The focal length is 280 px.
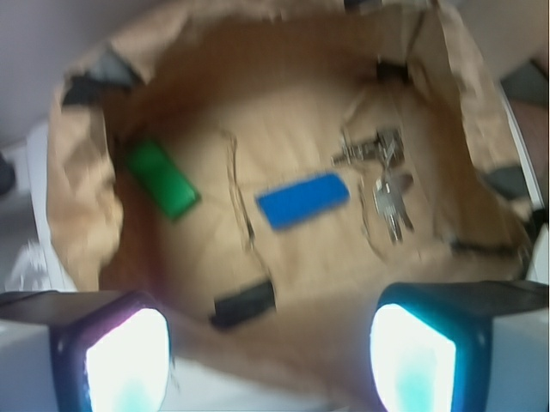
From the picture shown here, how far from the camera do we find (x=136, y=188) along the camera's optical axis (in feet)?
0.751

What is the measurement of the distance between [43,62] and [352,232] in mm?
285

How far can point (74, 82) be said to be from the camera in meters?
0.131

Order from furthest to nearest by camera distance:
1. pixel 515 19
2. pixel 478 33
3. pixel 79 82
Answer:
pixel 478 33 → pixel 515 19 → pixel 79 82

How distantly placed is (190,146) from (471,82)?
7.86 inches

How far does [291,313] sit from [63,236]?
0.554 ft

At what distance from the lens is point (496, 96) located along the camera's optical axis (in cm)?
13.9

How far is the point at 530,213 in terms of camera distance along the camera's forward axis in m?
0.124

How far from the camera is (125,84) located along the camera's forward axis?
0.461 feet

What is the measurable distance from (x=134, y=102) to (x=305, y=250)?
17.6cm

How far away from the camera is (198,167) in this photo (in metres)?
0.241

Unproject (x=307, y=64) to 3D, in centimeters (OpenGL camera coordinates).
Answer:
(3.9, 12.4, -23.8)

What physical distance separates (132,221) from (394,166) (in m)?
0.225

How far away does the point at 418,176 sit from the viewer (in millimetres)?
241

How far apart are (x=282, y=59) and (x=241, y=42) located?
45mm

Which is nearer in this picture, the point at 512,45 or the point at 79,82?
the point at 79,82

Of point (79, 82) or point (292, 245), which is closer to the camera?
point (79, 82)

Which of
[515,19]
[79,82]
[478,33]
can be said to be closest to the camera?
[79,82]

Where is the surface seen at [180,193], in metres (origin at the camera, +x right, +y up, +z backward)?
(-0.065, 0.013, -0.224)

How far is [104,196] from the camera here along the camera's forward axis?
0.134 meters

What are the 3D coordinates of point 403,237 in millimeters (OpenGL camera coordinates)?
(120, -23, -237)

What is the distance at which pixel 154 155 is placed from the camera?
0.747 ft

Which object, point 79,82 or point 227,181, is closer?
point 79,82
